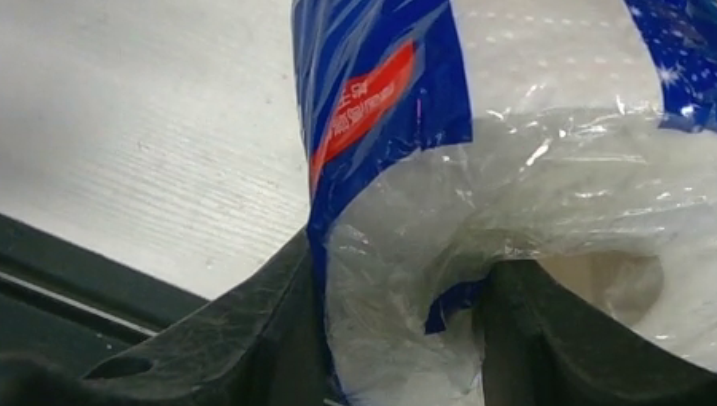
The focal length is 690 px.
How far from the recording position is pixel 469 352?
0.452 ft

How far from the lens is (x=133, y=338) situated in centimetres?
36.7

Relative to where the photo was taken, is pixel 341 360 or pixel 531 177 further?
pixel 341 360

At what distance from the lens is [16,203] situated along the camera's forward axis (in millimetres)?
351

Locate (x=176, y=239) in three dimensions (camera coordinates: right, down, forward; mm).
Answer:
(-90, 18, 356)

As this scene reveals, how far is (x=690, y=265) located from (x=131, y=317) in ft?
0.99

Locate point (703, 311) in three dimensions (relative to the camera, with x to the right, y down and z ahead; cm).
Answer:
(6.7, 2.1, 13.1)

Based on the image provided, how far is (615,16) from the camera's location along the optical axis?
107 millimetres

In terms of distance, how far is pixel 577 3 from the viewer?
0.11m

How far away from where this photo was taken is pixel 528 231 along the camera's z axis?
0.11 m

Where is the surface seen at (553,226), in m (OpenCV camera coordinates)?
(0.032, 0.004, 0.110)

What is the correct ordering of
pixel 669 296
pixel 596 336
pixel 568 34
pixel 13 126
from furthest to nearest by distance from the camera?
pixel 13 126 → pixel 669 296 → pixel 568 34 → pixel 596 336

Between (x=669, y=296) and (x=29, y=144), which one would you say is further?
(x=29, y=144)

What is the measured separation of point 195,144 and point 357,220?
0.25 metres

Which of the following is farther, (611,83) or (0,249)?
(0,249)

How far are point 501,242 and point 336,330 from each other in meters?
0.04

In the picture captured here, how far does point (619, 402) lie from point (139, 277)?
33.7cm

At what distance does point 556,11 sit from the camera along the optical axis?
10.8cm

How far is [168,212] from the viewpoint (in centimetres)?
35.3

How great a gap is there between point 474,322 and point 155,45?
257 mm

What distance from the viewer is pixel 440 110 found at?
0.325ft

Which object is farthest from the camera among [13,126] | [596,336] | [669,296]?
[13,126]
